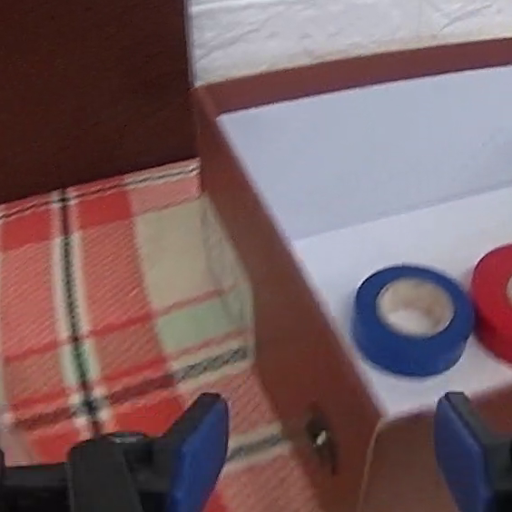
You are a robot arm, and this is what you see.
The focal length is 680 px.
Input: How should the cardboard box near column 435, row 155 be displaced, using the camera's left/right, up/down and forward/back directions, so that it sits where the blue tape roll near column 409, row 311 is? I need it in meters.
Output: Left 0.020 metres, then down 0.079 metres, then back 0.051 metres.
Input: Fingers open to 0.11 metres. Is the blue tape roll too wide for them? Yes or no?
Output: No.
